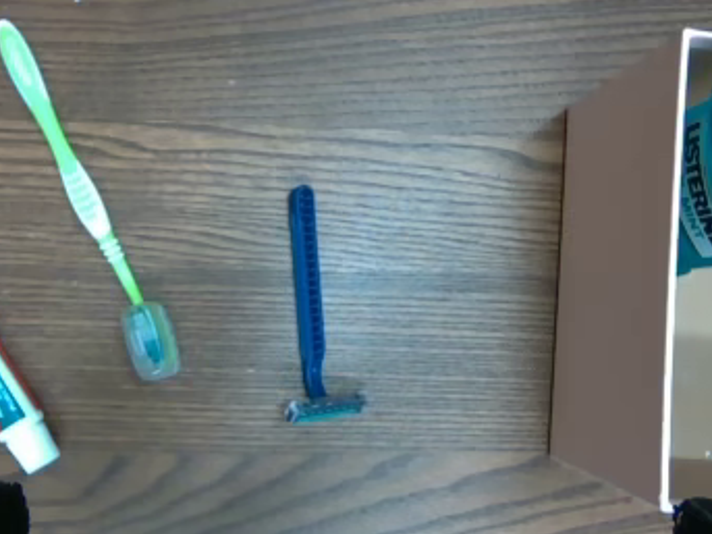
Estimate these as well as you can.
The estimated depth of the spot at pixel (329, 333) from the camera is 13.3in.
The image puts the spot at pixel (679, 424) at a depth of 14.1in.
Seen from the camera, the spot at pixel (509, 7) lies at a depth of 14.4in.
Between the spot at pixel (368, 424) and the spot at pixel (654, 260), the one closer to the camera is the spot at pixel (654, 260).
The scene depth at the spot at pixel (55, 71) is 13.0in.
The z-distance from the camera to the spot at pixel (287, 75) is 13.6in.
